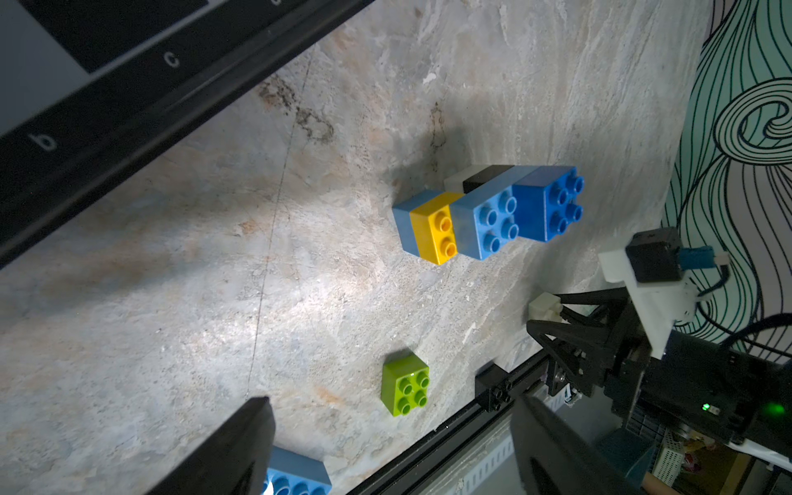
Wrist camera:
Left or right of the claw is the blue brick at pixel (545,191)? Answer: My answer: right.
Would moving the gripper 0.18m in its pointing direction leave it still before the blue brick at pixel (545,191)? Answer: Nope
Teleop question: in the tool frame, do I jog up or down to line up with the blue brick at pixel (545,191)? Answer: Shift up.
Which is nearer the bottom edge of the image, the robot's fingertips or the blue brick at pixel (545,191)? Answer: The robot's fingertips are closer to the bottom edge than the blue brick at pixel (545,191).
